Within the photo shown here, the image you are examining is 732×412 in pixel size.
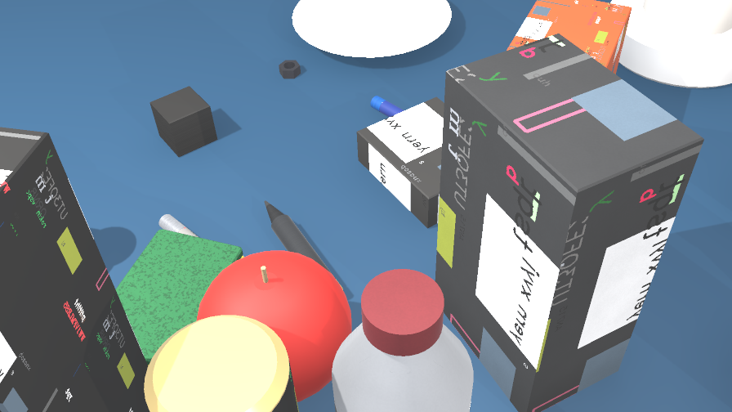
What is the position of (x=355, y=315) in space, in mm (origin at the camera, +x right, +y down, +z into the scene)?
(-6, 67, 447)

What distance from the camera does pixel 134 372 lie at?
347 mm

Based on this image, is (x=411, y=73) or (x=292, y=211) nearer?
(x=292, y=211)

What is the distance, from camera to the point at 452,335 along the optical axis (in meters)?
0.291

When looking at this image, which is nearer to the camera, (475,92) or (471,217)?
(475,92)

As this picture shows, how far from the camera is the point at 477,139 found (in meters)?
0.331

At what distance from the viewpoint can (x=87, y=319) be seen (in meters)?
0.300

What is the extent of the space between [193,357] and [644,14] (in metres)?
0.510

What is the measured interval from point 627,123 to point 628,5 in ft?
1.233

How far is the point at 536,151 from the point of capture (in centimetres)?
29.2

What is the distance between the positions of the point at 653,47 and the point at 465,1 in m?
0.198

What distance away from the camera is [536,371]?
0.360m

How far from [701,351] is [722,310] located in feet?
0.119

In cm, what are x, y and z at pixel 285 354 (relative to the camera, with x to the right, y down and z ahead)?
(-3.0, 5.5, 27.3)

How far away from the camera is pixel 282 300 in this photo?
362 millimetres

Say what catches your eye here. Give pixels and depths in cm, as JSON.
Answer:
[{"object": "plate", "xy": [371, 25], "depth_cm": 68.1}, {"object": "block", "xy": [184, 121], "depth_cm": 54.3}, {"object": "nut", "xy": [289, 69], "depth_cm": 62.6}, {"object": "box", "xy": [552, 214], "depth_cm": 29.6}]

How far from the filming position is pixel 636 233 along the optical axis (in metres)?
0.319

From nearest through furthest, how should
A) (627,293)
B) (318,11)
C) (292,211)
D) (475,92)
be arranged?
(475,92)
(627,293)
(292,211)
(318,11)
